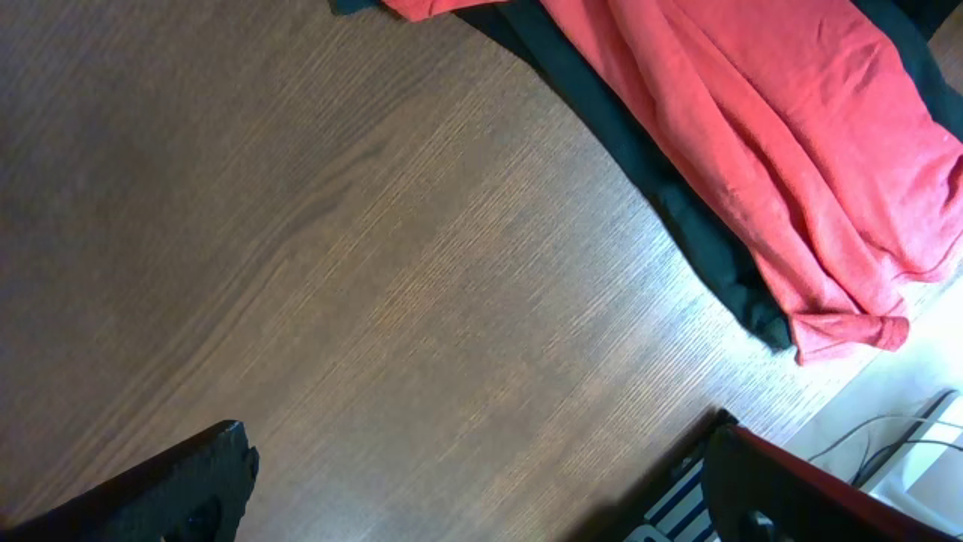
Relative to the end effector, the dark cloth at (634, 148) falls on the right.
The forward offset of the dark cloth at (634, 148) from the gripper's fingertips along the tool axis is 0.263 metres.
